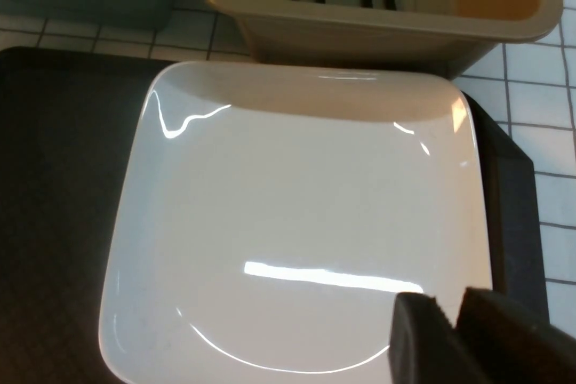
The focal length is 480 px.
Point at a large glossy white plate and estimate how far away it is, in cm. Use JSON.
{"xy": [301, 211], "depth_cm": 33.7}
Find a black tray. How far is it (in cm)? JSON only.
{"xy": [29, 123], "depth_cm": 36.5}
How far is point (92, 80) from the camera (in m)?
0.379
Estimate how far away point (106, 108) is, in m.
0.369
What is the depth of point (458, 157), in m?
0.341
